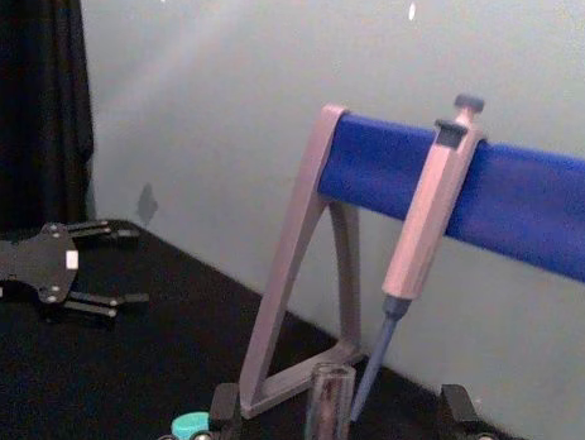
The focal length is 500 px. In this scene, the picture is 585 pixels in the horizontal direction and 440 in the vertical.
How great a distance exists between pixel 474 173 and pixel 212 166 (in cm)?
46.8

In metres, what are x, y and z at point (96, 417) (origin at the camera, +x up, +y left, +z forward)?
(-0.172, 0.169, 0.431)

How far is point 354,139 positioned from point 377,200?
0.181 ft

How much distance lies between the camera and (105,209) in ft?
3.292

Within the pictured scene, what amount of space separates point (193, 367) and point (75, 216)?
2.072 feet

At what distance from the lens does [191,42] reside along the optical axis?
0.717m

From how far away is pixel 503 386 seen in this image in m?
0.448

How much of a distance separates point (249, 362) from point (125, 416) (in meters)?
0.118

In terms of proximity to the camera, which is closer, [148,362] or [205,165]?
[148,362]

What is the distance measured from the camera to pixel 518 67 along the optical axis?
40.2cm

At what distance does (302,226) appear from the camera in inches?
16.27

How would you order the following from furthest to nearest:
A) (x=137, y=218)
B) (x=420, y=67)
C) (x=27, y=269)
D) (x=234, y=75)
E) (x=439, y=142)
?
1. (x=137, y=218)
2. (x=234, y=75)
3. (x=420, y=67)
4. (x=27, y=269)
5. (x=439, y=142)

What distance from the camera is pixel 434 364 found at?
49.9cm

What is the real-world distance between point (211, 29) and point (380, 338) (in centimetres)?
50.6

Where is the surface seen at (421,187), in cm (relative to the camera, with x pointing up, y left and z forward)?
(2.0, -8.2, 31.5)

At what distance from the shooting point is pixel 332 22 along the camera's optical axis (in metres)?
0.532

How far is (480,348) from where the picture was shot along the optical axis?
46.0cm

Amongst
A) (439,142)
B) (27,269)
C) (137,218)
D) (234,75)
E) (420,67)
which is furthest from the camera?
(137,218)

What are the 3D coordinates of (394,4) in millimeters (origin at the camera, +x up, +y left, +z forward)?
(205, -98, 476)

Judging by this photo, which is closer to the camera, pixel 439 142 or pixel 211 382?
pixel 439 142

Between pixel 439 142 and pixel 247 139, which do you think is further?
pixel 247 139

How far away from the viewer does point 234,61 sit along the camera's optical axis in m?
0.658

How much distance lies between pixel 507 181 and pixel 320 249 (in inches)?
12.27
